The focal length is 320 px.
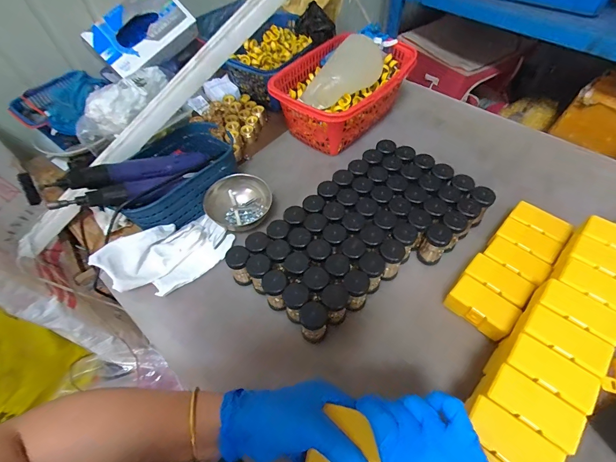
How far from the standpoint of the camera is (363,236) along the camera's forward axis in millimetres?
462

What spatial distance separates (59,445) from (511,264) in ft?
1.786

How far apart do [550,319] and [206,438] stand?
38.0cm

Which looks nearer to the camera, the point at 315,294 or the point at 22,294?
the point at 315,294

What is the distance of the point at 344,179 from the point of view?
52.2 cm

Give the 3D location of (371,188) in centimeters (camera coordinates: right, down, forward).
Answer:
(10.2, -6.9, 51.2)

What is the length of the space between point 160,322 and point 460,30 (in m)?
1.521

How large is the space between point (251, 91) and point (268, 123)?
8.5 centimetres

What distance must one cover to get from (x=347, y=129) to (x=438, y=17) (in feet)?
3.716

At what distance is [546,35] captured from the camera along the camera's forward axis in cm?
106.5

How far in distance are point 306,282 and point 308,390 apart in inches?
6.26

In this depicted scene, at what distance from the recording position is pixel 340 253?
448mm

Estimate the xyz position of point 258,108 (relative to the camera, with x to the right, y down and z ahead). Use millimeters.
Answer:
(-112, -275, 712)

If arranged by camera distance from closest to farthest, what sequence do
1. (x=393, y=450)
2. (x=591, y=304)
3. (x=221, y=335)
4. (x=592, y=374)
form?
(x=393, y=450)
(x=592, y=374)
(x=591, y=304)
(x=221, y=335)

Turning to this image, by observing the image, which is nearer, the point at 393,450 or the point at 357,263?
the point at 393,450

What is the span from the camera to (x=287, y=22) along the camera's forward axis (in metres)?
0.785

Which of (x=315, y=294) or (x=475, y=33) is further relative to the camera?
(x=475, y=33)

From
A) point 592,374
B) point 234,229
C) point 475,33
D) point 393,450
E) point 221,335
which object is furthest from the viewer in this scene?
point 475,33

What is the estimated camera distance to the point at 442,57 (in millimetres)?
1341

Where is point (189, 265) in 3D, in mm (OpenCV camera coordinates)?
(-191, 56, 505)

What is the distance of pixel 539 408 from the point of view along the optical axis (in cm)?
31.4

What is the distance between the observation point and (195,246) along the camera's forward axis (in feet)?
1.690

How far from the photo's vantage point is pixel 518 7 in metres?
1.085
